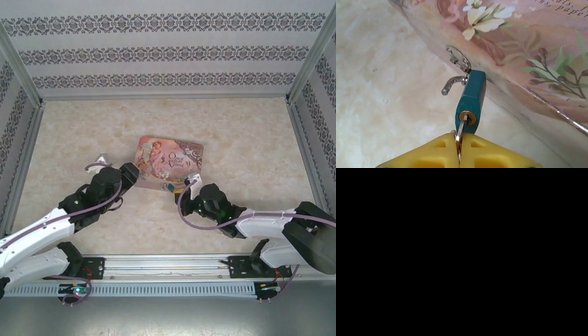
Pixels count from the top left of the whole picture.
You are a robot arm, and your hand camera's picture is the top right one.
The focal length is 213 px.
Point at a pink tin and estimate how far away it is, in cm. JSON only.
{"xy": [542, 14], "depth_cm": 11.0}
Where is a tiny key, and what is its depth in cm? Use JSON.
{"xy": [463, 126], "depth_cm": 9.0}
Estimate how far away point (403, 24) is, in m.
0.305
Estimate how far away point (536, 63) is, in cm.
9.5
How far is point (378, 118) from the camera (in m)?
0.224
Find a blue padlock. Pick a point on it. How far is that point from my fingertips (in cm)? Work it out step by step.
Where the fingertips would meet: pixel (457, 145), depth ≈ 9.3 cm
Blue padlock: pixel (470, 101), depth ≈ 9.3 cm
Forward = object depth - fingertip depth = 9.3 - 9.3 = 0.0 cm
Right of the fingertips ≈ 0.5 cm
Down from the fingertips ≈ -1.9 cm
Straight-line distance = sqrt(forward^2 + right^2 + down^2) = sqrt(0.0^2 + 0.5^2 + (-1.9)^2) = 2.0 cm
